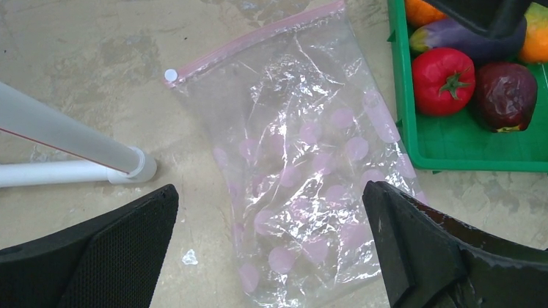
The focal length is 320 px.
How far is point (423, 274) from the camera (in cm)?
8.7
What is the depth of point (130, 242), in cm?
9.5
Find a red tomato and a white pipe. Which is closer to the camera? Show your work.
Red tomato: at (443, 67), depth ≈ 35.6 cm
White pipe: at (11, 113), depth ≈ 17.4 cm
Depths: 17.4 < 35.6
Closer: white pipe
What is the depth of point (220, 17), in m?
0.444
